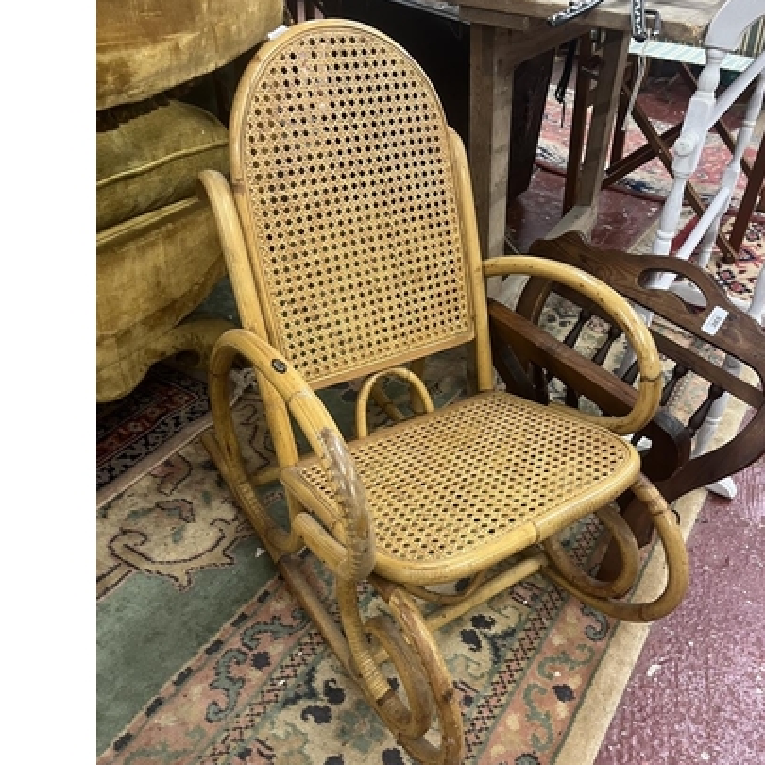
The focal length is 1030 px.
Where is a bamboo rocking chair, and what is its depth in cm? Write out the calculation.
Location: (376, 325)
Edge pixels: (291, 31), (461, 756)
Span in the image = sqrt((461 - 291)**2 + (756 - 31)**2) = 745 px
Real span ~ 100.4 cm
Distance = focal length * real span / span in the image = 1030 * 100.4 / 745 = 138.8 cm
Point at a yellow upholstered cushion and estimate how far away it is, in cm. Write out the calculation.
Location: (155, 161)
Edge pixels: (97, 199), (218, 119)
Span in the image = sqrt((218 - 97)**2 + (199 - 119)**2) = 145 px
Real span ~ 22.7 cm
Distance = focal length * real span / span in the image = 1030 * 22.7 / 145 = 161.2 cm
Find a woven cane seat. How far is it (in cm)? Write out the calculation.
Location: (456, 484)
Edge pixels: (320, 514), (633, 450)
Span in the image = sqrt((633 - 320)**2 + (514 - 450)**2) = 319 px
Real span ~ 41.6 cm
Distance = focal length * real span / span in the image = 1030 * 41.6 / 319 = 134.3 cm
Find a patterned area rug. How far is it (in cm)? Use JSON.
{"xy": [289, 705], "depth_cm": 142.2}
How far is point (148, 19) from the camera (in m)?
1.411
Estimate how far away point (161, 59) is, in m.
1.454
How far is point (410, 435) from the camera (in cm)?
145.9
